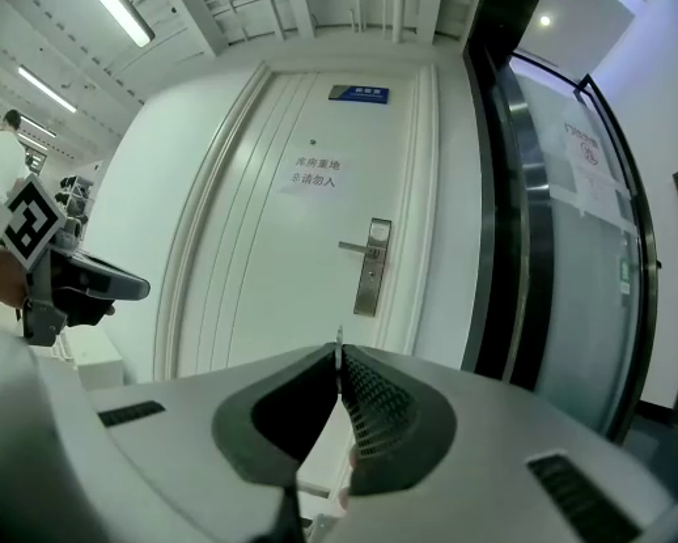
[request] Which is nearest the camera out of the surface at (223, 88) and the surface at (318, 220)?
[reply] The surface at (318, 220)
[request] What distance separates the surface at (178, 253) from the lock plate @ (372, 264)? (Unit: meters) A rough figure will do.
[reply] 0.83 m
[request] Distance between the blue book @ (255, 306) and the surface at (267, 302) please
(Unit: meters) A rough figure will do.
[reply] Not in frame
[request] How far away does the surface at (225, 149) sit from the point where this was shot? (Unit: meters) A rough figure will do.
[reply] 0.79 m
